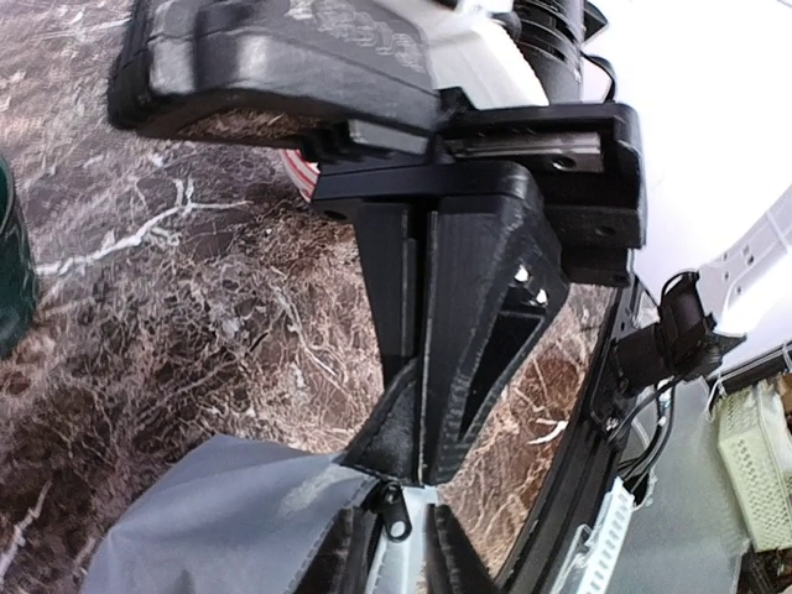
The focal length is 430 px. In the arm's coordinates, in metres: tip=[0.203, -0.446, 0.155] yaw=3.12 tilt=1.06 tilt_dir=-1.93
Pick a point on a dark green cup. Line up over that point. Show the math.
Dark green cup: pixel (17, 271)
Where the gripper would land: (372, 524)
Offset right in the image ≈ -0.144 m
Offset up in the image ≈ 0.085 m
Image right, in the arm's axes = (cos(yaw), sin(yaw)) = (cos(3.12), sin(3.12)) = (-1.000, 0.022)
Image up, in the arm's axes = (-sin(yaw), cos(yaw)) = (-0.022, -1.000)
Move = offset right × image right + offset up × image up = -0.144 × (-1.000, 0.022) + 0.085 × (-0.022, -1.000) = (0.142, -0.088) m
Target = tip + move = (0.203, -0.446) + (0.142, -0.088) = (0.345, -0.534) m
Distance to move = √(0.142² + (-0.088)²) = 0.167 m
Lined up before moving (within 0.02 m)? 0.167 ≥ 0.02, so no
